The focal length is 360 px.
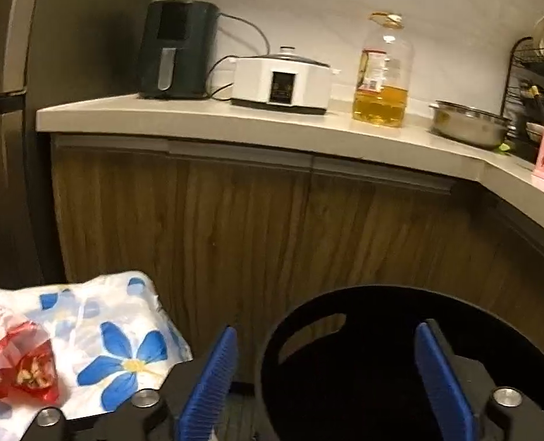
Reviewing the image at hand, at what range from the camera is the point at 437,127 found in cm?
99.3

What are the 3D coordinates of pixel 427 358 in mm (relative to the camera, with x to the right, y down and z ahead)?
(47, 43, 96)

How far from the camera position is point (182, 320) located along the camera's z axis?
2.771 ft

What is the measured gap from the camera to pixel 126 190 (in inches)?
28.87

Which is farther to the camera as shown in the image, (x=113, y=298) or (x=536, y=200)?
(x=536, y=200)

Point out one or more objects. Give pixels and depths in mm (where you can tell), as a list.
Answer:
- red snack wrapper [10, 363]
- black trash bin [284, 395]: 273 mm
- flower-print cloth [121, 337]: 312 mm

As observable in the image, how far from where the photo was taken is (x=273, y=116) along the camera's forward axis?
27.89 inches

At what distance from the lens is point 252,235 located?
741 mm

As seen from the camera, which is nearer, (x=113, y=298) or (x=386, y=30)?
(x=113, y=298)

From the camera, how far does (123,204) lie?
2.449ft

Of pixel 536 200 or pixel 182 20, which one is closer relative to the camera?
pixel 536 200

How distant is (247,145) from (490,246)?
0.508m

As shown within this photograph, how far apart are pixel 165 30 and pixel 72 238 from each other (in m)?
0.610

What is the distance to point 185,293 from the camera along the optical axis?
812 millimetres

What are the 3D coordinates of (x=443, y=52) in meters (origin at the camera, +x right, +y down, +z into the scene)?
(0.573, -0.601, 1.043)

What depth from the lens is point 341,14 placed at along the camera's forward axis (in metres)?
1.039

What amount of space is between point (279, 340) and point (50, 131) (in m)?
0.738

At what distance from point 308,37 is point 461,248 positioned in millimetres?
832
